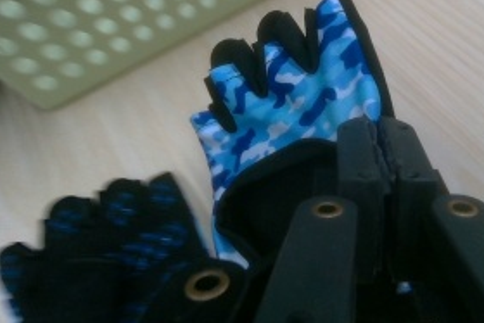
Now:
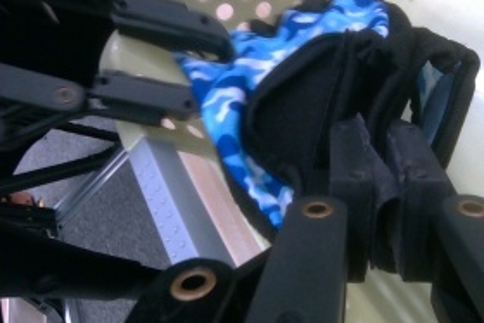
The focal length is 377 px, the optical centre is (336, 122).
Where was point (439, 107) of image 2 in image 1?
moved
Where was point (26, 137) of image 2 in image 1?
moved
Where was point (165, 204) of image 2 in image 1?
out of view
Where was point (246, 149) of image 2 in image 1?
moved
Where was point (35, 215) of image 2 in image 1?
out of view
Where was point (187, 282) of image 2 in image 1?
on the gripper
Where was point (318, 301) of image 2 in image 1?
on the gripper
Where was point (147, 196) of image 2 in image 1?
out of view
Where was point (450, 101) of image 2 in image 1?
moved
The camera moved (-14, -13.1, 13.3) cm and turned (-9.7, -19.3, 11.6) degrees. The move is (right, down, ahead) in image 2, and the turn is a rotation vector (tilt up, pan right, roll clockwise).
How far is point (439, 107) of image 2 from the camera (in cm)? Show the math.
In image 1: it moved, so can't triangulate
Depth: about 9.6 cm
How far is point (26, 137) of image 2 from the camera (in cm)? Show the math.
In image 1: it moved, so can't triangulate
Depth: about 12.0 cm
